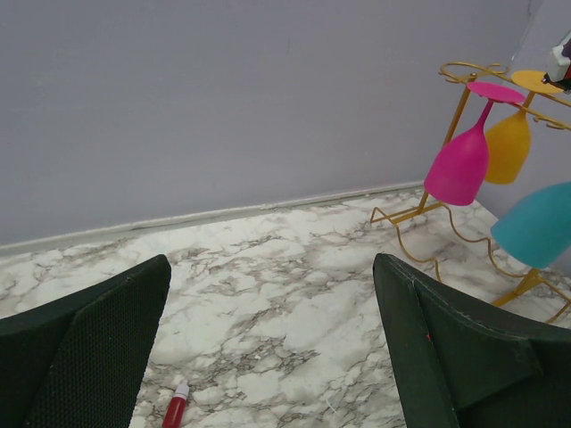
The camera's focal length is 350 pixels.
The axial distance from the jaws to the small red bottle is 1.6cm.
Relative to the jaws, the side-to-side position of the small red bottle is 12.9cm to the left.
